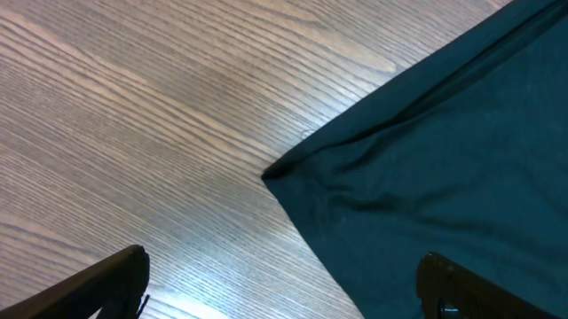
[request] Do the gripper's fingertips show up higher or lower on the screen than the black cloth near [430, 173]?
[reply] lower
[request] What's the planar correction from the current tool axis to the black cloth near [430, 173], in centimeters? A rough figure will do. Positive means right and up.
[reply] [14, -6]
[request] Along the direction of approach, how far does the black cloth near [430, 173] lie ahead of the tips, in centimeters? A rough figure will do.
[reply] 17
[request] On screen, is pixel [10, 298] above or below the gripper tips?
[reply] below
